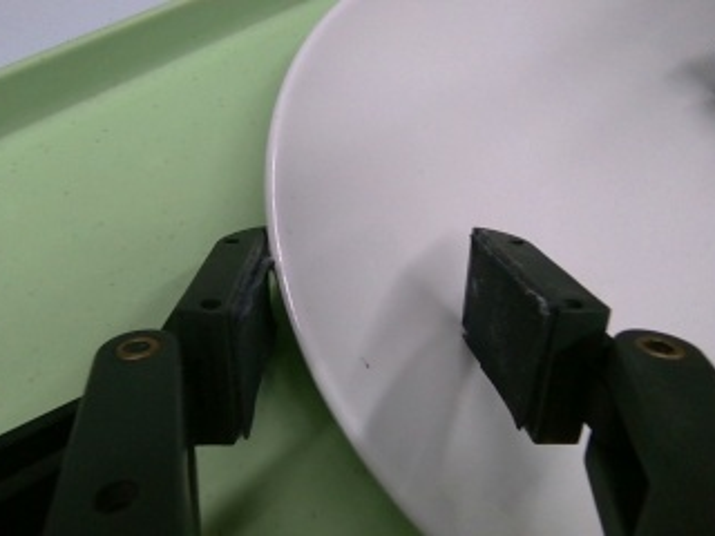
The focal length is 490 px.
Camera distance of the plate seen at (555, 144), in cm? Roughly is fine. I'd estimate 14 cm.
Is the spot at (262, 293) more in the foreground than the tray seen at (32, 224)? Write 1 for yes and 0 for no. 1
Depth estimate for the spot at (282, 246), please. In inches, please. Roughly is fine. Looks like 4 in.
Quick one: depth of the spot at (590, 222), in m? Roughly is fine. Roughly 0.13 m.
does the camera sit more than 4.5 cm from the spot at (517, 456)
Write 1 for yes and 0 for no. 1
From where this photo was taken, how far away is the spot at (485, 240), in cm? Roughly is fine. I'd estimate 9 cm.
